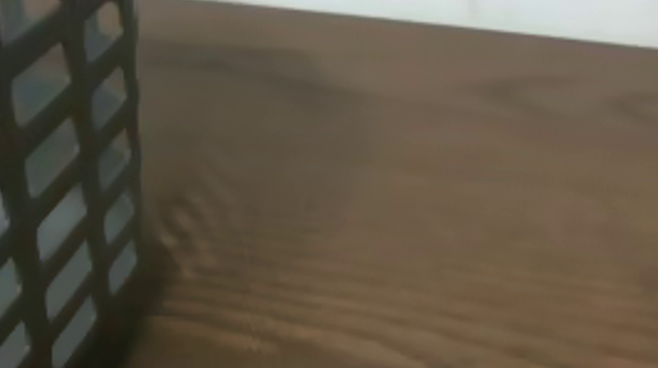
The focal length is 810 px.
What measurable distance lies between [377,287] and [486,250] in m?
0.059

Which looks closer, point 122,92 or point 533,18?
point 122,92

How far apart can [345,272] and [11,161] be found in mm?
180

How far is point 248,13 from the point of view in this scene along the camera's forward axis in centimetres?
63.2

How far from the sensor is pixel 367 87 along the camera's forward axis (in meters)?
0.529

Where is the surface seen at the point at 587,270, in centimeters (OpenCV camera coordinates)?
(12.3, 4.1, 36.9)

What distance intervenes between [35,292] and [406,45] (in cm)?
38.0

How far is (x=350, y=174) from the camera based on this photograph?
1.461ft

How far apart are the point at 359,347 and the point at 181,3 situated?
1.286ft

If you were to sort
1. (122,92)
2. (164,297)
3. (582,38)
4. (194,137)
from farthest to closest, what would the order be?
(582,38) > (194,137) > (164,297) > (122,92)

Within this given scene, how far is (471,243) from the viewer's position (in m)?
0.391

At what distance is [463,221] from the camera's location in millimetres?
405

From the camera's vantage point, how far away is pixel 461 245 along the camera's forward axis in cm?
38.9

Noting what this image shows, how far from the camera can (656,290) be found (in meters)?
0.355

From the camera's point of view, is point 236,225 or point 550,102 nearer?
point 236,225

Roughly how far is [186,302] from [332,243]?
0.073 meters

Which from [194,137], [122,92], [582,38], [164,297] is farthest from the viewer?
[582,38]

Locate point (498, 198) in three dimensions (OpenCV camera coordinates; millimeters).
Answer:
(91, 8, 420)

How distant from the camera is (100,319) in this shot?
31.4cm

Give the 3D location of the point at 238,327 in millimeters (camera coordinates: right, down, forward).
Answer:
(-36, 60, 350)

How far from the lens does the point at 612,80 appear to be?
1.743 ft

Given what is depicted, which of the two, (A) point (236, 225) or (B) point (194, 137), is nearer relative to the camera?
(A) point (236, 225)

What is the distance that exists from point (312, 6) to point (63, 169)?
40.9 centimetres
